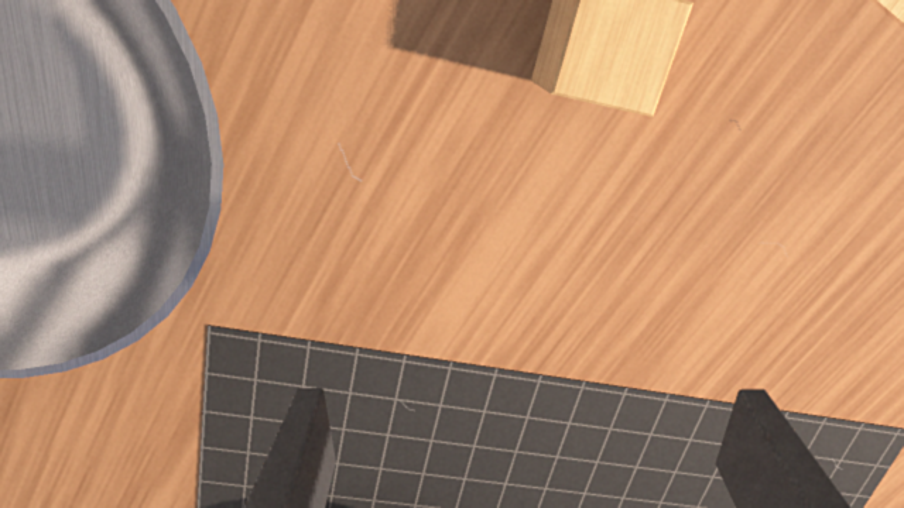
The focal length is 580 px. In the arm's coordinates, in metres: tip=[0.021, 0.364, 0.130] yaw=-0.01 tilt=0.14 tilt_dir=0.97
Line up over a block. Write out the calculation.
Block: at (610, 51)
Where the gripper would land: (482, 259)
Error right in the image ≈ 0.029 m
Error up in the image ≈ 0.068 m
Image right, in the arm's axes = (cos(yaw), sin(yaw)) = (cos(-0.01), sin(-0.01)) = (1.000, -0.010)
Image up, in the arm's axes = (-sin(yaw), cos(yaw)) = (0.010, 1.000)
Move = error right × image right + error up × image up = 0.029 × (1.000, -0.010) + 0.068 × (0.010, 1.000) = (0.030, 0.068) m
New position = tip + move = (0.021, 0.364) + (0.030, 0.068) = (0.051, 0.432) m
Distance to move = √(0.030² + 0.068²) = 0.074 m
Lined up to begin with (within 0.02 m)? 0.074 ≥ 0.02, so no
